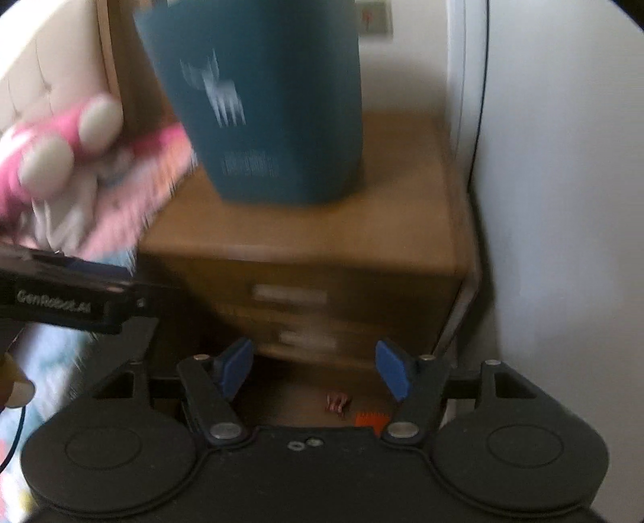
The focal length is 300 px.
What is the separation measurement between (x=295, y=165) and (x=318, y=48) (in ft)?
0.435

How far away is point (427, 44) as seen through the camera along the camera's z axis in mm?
403

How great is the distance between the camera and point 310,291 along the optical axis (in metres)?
0.397

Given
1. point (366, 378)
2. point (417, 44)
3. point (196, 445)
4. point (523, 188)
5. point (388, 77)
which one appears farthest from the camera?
point (366, 378)

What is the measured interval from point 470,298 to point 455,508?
33.8 centimetres

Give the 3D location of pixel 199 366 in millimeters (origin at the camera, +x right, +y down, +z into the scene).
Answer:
(-36, 28, 85)

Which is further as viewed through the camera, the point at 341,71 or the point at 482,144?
the point at 482,144

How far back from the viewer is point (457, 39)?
0.358 m

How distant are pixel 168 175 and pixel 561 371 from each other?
63.5 cm

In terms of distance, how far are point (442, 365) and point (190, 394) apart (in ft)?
0.250

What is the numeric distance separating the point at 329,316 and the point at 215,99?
33.2cm

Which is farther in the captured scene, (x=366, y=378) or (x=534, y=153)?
(x=366, y=378)

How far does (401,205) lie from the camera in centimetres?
35.0

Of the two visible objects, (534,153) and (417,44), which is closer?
(534,153)

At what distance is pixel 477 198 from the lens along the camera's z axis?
1.661 feet

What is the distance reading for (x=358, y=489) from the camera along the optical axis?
1.60 inches

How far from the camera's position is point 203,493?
0.037m

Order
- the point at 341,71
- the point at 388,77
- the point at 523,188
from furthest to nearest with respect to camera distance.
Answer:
the point at 388,77 → the point at 523,188 → the point at 341,71

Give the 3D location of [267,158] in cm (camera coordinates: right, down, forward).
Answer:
(-5.1, -12.7, 30.3)

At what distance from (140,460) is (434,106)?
0.657 m

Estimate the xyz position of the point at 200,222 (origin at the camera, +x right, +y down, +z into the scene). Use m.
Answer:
(-0.161, -0.074, 0.393)

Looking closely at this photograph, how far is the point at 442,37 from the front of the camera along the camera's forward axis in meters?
0.383

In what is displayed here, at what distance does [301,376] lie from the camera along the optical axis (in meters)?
0.711
